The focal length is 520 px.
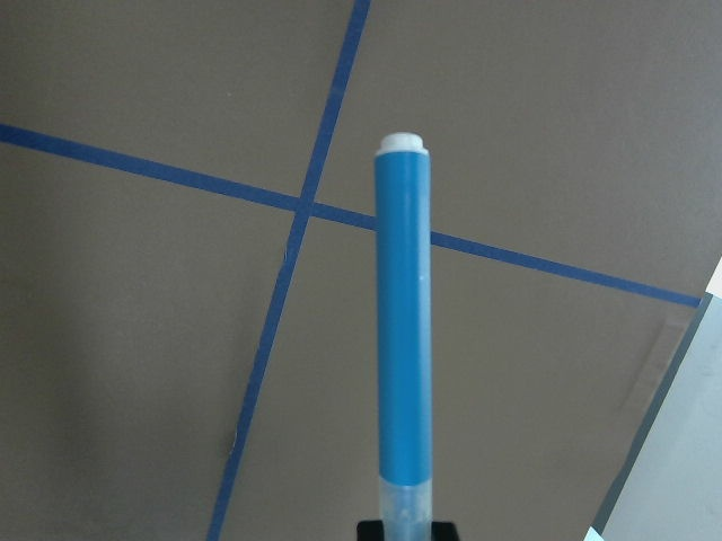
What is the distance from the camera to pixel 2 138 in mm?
293

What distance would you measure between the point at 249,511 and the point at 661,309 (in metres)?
0.413

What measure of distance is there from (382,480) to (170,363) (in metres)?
0.265

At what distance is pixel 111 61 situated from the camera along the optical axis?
0.972 feet

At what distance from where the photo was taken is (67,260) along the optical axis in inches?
12.76

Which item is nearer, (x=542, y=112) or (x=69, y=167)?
(x=69, y=167)

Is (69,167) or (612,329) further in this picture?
(612,329)

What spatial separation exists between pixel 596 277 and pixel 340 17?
0.303m

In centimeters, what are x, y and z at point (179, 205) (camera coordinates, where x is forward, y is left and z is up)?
(33.3, 11.6, 4.0)

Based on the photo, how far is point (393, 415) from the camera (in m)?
0.137

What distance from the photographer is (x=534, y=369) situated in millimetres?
468

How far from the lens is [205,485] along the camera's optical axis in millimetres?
407

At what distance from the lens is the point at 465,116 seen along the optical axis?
0.371 meters

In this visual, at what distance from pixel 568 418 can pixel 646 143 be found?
0.261 metres

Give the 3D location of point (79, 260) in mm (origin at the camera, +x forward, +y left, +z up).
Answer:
(326, 177, 5)

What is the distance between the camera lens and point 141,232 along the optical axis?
1.089ft

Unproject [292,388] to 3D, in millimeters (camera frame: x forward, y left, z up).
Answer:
(402, 53, -92)

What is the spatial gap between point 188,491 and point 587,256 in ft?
1.238

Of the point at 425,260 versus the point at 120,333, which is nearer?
the point at 425,260

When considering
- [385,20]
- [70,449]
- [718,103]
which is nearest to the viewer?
[385,20]

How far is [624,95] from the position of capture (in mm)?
402

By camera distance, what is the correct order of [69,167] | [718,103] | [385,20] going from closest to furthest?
1. [69,167]
2. [385,20]
3. [718,103]

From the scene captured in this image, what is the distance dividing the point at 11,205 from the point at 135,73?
0.351 ft
